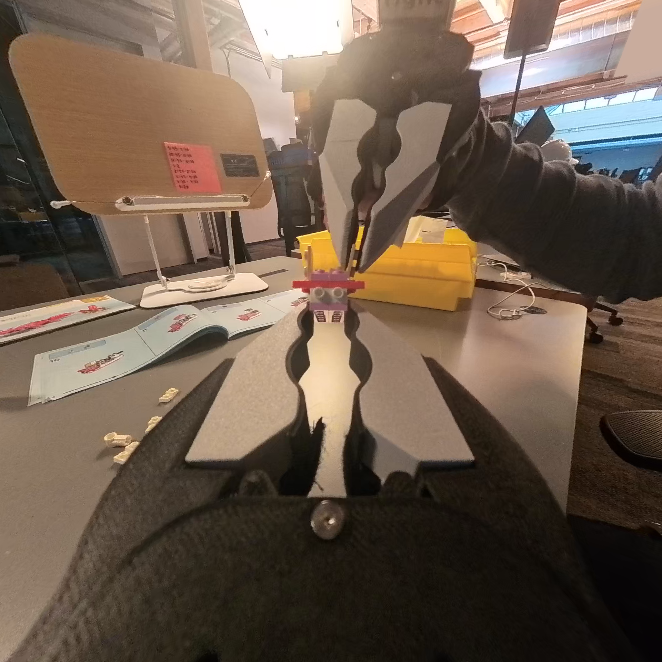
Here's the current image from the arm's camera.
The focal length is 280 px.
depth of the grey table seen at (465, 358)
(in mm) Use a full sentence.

The z-distance from the camera to the grey table seen at (465, 358) is 309 mm.

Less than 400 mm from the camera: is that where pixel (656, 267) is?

yes

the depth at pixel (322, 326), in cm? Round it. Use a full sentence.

The range from the camera to pixel (322, 326) is 39 cm.

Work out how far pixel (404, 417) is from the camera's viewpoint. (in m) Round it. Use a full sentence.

Looking through the camera, pixel (404, 417) is about 0.07 m away.

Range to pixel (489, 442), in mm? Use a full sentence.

The distance from the camera to pixel (489, 442) is 68 mm.

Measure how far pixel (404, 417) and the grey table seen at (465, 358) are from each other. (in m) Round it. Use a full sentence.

The 3D distance between pixel (404, 417) and the grey table seen at (465, 358) comes to 0.27 m.

